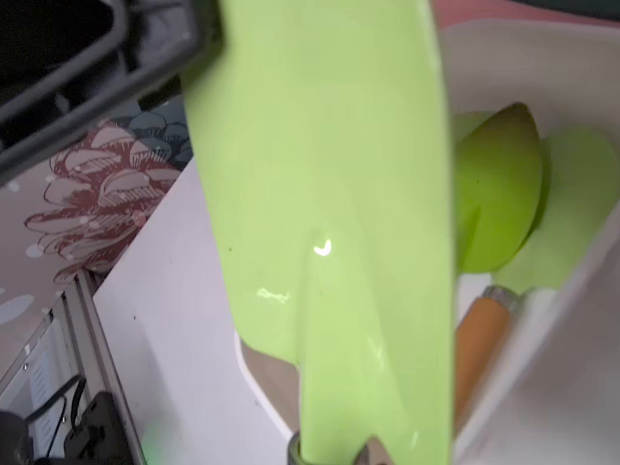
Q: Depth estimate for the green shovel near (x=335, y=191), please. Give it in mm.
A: 65 mm
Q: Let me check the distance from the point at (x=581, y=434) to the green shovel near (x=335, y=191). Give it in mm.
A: 197 mm
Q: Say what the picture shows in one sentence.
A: A light green spatula-like utensil fills the middle of the view beside a black gripper part, with a pale container behind it holding more green items and an orange-brown handle.
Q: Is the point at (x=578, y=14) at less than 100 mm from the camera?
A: no
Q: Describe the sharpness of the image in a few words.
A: somewhat blurry and soft
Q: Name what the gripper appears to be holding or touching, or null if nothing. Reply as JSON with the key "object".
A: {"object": "light green spatula-like utensil"}
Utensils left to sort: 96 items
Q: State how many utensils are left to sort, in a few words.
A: 96 items
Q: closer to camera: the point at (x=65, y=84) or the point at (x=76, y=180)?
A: the point at (x=65, y=84)
